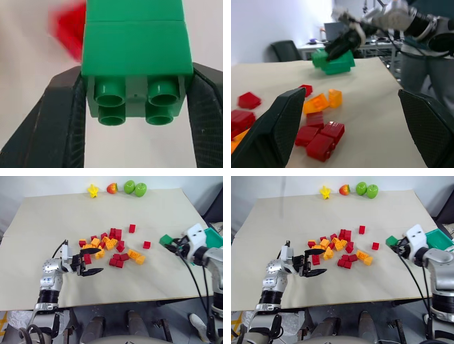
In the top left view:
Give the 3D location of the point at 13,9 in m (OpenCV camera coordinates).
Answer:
(-0.065, -0.050, 0.207)

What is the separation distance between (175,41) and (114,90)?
0.02 metres

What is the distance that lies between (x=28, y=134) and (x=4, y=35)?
14.6cm

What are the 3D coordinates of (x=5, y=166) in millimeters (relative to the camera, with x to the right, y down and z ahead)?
(-20, 16, 63)

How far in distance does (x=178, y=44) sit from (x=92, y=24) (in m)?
0.03

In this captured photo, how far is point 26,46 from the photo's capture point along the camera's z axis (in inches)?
7.76

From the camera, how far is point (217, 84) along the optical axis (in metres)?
0.08

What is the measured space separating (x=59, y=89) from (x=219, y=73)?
0.139ft

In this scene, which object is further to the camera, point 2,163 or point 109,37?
point 109,37

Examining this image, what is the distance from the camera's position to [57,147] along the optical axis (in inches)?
2.51

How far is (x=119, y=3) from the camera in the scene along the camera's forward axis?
100 mm

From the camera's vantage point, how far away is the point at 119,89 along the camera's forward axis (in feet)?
0.29

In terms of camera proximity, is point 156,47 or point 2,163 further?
point 156,47

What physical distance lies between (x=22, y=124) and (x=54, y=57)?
13.1 cm

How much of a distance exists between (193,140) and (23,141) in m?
0.05

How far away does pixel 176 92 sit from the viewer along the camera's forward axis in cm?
9.1

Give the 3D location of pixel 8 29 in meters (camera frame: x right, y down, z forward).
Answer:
(-0.066, -0.034, 0.200)

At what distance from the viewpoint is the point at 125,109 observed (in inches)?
4.18

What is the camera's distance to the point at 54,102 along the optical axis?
73mm

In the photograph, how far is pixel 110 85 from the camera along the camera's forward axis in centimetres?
8.9
